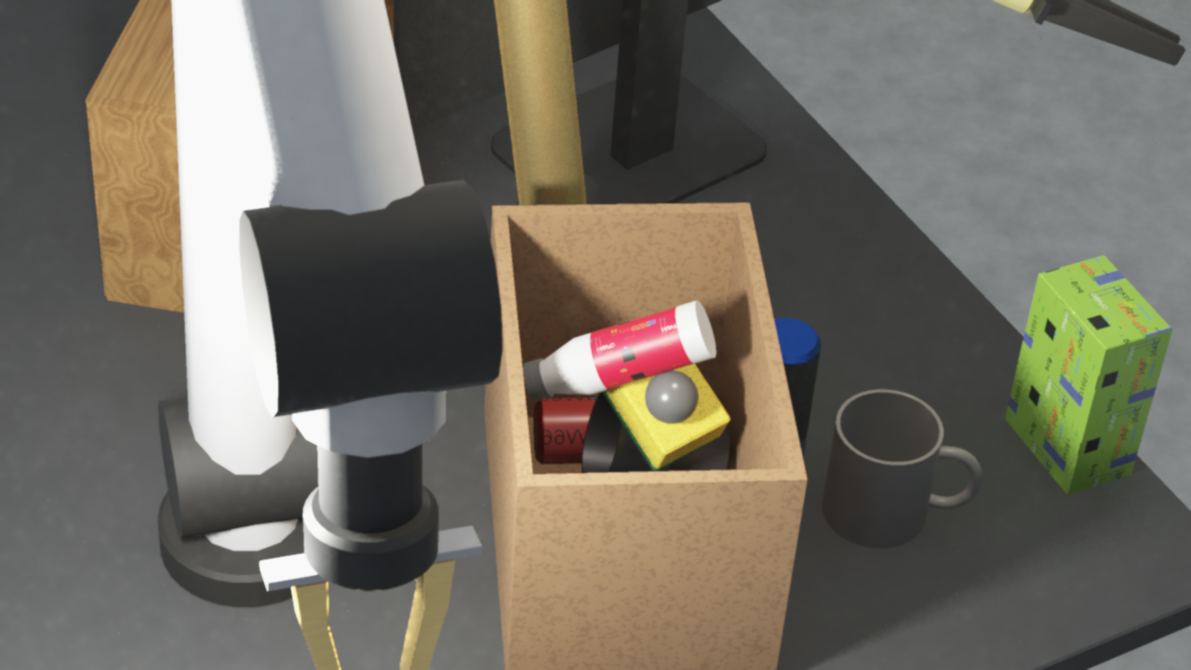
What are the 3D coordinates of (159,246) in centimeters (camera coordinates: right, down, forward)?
(-36.4, -7.4, 212.1)

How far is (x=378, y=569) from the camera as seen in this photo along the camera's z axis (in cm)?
133.3

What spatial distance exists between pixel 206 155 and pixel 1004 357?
844 mm

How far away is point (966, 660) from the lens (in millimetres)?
1929

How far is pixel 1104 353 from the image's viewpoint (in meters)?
1.959

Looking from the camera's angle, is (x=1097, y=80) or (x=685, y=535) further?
(x=1097, y=80)

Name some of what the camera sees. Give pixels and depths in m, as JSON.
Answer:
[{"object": "ball", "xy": [671, 397], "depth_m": 1.866}, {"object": "box", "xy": [1087, 373], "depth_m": 1.990}]

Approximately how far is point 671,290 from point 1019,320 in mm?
1284

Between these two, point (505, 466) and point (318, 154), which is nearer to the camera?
point (318, 154)

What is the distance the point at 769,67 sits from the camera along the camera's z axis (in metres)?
3.573

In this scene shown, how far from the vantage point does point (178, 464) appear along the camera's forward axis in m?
1.848

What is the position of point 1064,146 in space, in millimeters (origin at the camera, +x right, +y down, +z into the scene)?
(643, -258, 3477)

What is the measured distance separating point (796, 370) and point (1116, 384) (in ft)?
0.831

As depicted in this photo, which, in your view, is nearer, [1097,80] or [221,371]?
[221,371]

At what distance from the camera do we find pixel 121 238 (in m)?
2.123

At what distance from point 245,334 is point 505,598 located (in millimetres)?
295

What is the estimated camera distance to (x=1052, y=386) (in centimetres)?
204.2

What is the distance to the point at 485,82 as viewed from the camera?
217.5cm
